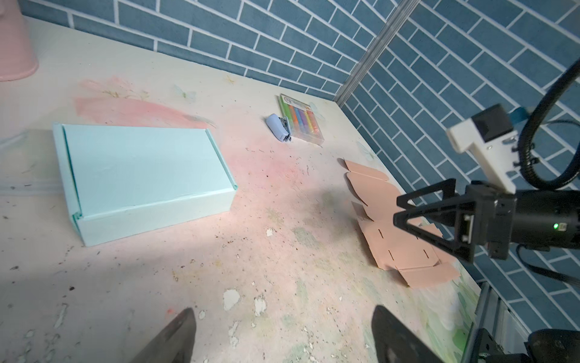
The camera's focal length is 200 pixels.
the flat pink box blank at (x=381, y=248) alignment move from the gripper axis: Right by 20.9 cm, then down by 18.7 cm
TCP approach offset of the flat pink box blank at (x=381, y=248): 26.8 cm
